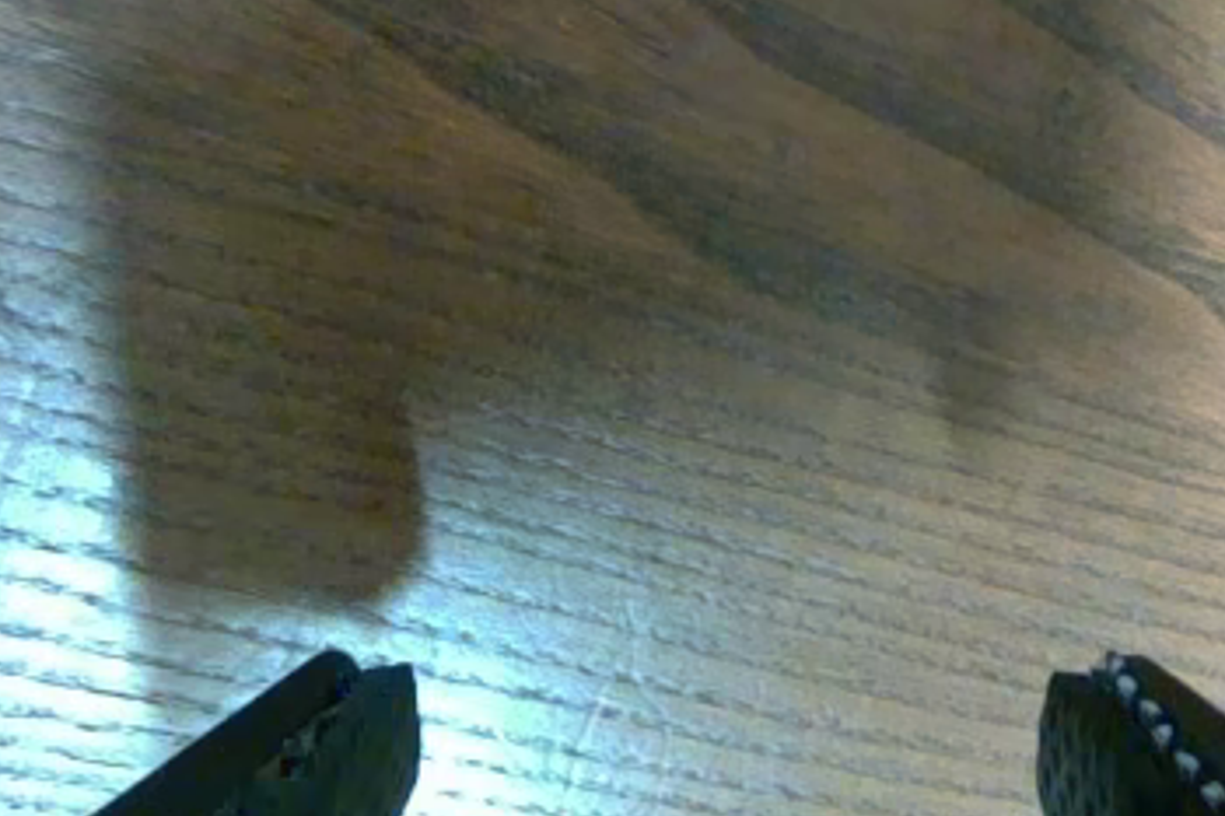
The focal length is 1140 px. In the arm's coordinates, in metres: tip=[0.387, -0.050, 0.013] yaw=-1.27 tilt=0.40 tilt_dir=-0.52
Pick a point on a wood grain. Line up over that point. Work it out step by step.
Wood grain: pixel (715, 211)
Going straight down, the gripper lands at: (663, 611)
Gap right in the picture ≈ 0.005 m
Gap up in the picture ≈ 0.041 m
Picture right, in the arm's axes = (cos(yaw), sin(yaw)) = (cos(-1.27), sin(-1.27)) = (0.296, -0.955)
Picture up, in the arm's axes = (-sin(yaw), cos(yaw)) = (0.955, 0.296)
Move = gap right × picture right + gap up × picture up = 0.005 × (0.296, -0.955) + 0.041 × (0.955, 0.296) = (0.041, 0.007) m
Target = tip + move = (0.387, -0.050) + (0.041, 0.007) = (0.428, -0.043) m
Distance to move = √(0.041² + 0.007²) = 0.042 m
Lined up before the move (within 0.02 m)? 0.042 ≥ 0.02, so no
